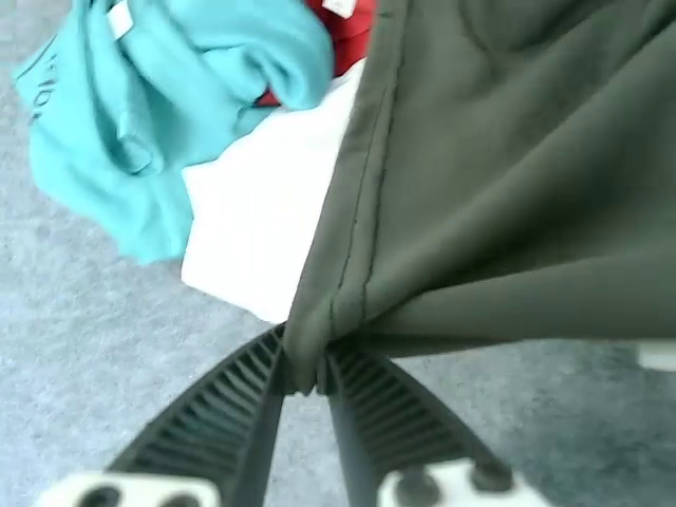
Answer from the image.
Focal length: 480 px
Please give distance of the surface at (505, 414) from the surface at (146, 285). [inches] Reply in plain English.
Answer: The distance separating the surface at (505, 414) and the surface at (146, 285) is roughly 8.5 inches.
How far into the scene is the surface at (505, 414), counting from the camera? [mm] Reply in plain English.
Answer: From the viewpoint of this photo, the surface at (505, 414) is 260 millimeters away.
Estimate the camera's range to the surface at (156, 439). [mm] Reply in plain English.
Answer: The camera sees the surface at (156, 439) at a depth of 86 millimeters.
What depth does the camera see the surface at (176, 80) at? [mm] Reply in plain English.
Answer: In this image, the depth of the surface at (176, 80) is roughly 232 millimeters.
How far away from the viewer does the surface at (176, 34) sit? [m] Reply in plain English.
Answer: The range from the camera to the surface at (176, 34) is 0.229 meters.
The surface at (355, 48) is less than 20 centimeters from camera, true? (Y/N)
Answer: N
